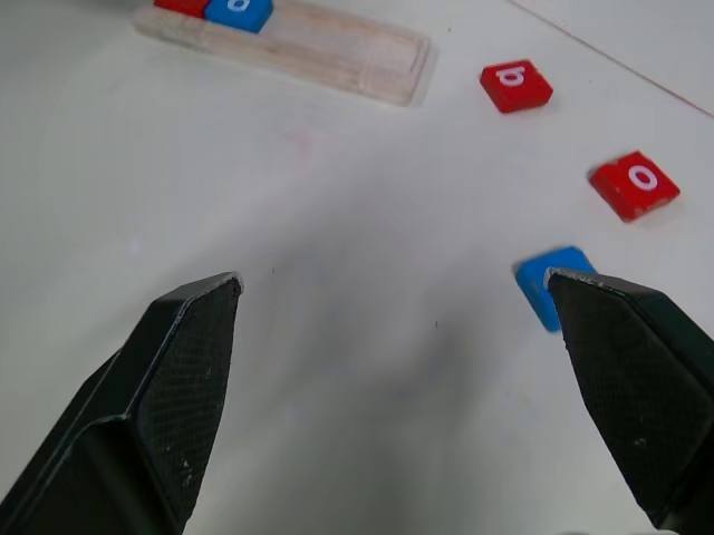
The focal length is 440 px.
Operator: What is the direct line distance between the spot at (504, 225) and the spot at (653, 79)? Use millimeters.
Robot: 164 millimeters
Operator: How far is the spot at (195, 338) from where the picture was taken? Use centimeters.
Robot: 7.4 centimeters
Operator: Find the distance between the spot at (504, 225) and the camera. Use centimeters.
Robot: 20.3 centimeters
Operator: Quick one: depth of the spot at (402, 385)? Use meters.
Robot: 0.162 meters
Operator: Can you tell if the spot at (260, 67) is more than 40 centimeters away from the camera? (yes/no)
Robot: no
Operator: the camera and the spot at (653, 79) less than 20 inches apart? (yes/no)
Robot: yes
